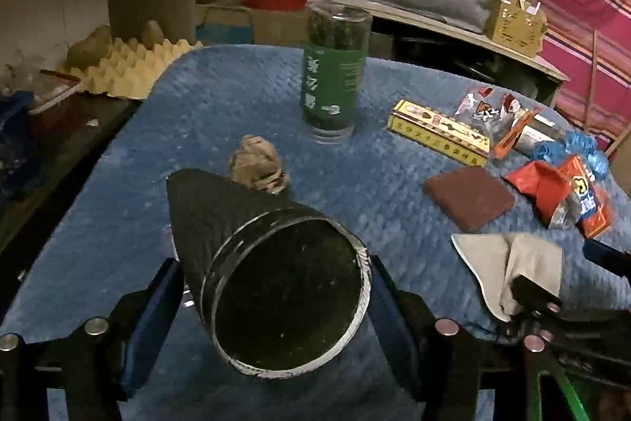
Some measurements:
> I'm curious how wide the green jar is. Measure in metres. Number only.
0.054
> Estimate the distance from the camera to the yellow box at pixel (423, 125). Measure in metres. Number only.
0.321
